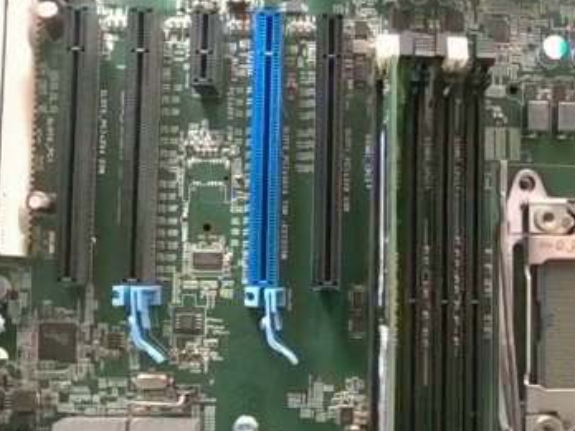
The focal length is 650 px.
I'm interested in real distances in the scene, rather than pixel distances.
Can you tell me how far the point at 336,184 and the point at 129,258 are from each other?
0.230ft

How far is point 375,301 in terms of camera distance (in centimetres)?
21.4

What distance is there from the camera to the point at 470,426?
204 mm

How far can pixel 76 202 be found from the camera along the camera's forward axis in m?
0.215

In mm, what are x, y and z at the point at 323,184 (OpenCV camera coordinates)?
(12, -10, 216)

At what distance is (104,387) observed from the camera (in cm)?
21.5

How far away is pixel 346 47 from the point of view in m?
0.225

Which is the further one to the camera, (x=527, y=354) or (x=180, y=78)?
(x=180, y=78)

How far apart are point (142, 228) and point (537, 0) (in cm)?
15.5

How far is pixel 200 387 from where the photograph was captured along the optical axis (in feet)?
0.701

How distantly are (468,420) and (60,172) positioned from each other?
0.153m

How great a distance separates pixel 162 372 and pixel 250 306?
36 millimetres

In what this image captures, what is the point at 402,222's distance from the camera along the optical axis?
21.5 centimetres

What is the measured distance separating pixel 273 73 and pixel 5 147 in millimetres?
86

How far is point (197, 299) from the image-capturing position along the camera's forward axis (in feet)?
0.713

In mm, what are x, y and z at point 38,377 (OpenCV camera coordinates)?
(-80, 53, 217)

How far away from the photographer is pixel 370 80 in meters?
0.222

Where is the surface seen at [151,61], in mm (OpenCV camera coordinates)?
(-43, -49, 220)

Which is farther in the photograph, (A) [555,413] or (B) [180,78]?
(B) [180,78]

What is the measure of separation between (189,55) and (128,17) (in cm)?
2.2
